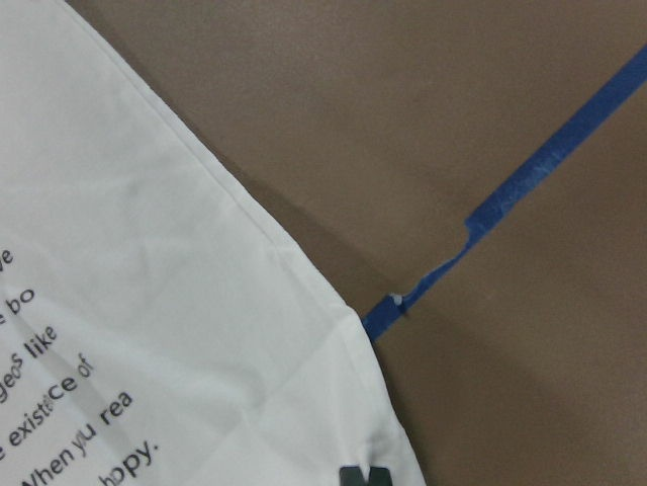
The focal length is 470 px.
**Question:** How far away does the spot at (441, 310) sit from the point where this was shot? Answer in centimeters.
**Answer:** 18.9 cm

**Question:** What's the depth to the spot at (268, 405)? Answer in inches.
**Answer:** 7.7 in

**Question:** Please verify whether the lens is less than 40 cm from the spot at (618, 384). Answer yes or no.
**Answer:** yes

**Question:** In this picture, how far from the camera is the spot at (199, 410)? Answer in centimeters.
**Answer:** 20.0 cm

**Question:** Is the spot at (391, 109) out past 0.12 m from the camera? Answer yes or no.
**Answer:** yes

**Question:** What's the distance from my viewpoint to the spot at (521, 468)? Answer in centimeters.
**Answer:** 17.9 cm

